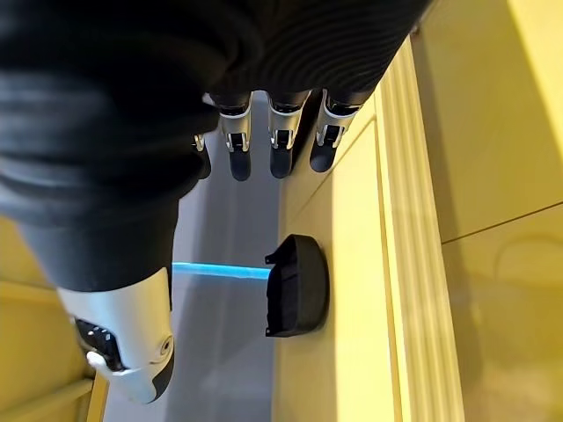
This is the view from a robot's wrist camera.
**Question:** Could you estimate how far the spot at pixel <444, 326> is from the camera? Round it.
**Answer:** About 8 in from the camera.

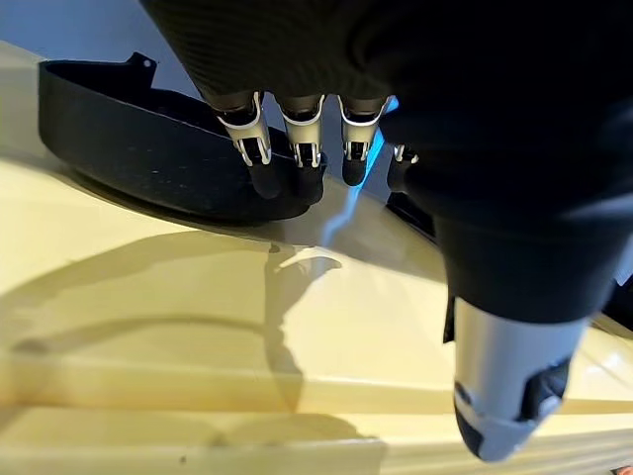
**Question:** Could you estimate how far the spot at pixel <295, 138> is from the camera? Round it.
**Answer:** About 6 in from the camera.

